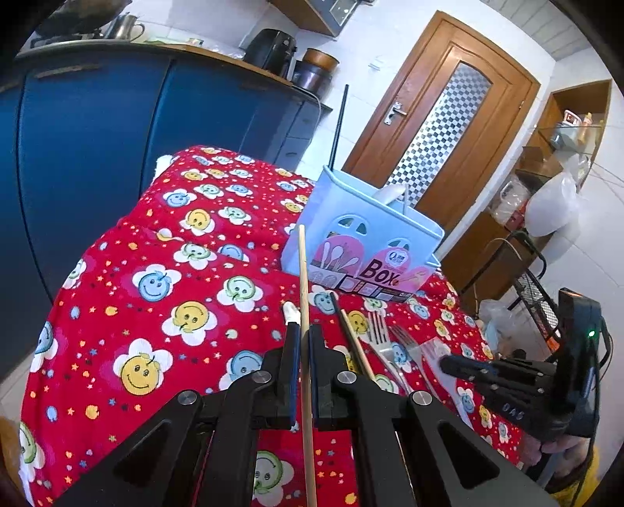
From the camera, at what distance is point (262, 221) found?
298 mm

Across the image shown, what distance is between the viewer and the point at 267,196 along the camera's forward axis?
35.8 centimetres

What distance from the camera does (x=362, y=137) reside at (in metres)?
1.376

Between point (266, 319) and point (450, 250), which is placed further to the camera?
point (450, 250)

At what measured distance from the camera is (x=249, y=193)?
34.0 centimetres

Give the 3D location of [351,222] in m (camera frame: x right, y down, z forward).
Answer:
(0.041, -0.042, 0.219)

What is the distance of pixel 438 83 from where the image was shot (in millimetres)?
1016

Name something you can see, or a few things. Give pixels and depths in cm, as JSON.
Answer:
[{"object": "wooden chopstick", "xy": [304, 312], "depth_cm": 13.4}, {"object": "red tablecloth", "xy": [148, 296], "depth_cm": 15.3}, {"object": "blue utensil box", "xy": [367, 250], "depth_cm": 23.8}]

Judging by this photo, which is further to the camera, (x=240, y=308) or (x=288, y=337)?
(x=240, y=308)

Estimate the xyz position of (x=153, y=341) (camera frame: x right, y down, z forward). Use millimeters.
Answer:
(-102, 49, 132)

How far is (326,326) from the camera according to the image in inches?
8.52

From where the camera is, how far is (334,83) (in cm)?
125.3

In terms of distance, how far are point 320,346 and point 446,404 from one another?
20.9 centimetres

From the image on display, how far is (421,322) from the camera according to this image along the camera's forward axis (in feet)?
0.956

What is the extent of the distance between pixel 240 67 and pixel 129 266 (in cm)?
74.0

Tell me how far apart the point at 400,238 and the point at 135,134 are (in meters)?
0.638

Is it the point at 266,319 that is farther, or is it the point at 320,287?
the point at 320,287

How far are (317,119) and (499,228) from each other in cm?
125.9
